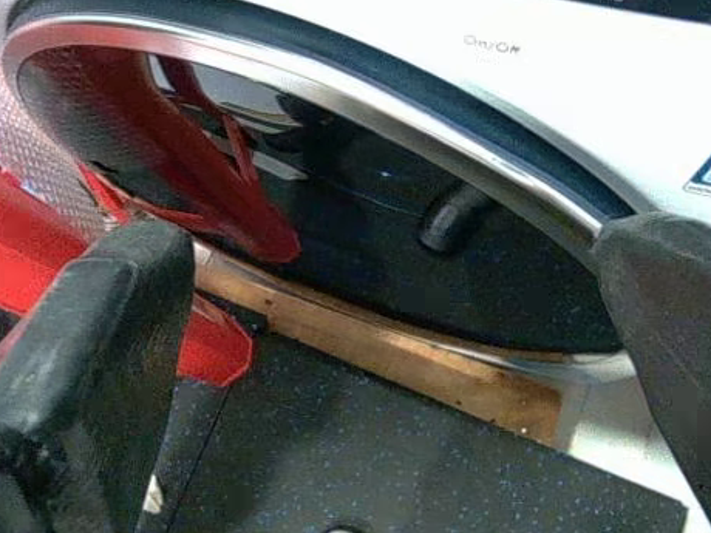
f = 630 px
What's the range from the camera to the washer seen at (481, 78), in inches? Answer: around 8.3 inches
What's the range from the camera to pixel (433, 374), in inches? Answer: around 29.0 inches
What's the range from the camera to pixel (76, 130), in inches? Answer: around 17.5 inches
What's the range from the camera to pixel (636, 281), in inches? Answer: around 3.7 inches
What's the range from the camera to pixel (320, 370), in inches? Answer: around 28.0 inches
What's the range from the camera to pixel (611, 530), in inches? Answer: around 25.0 inches
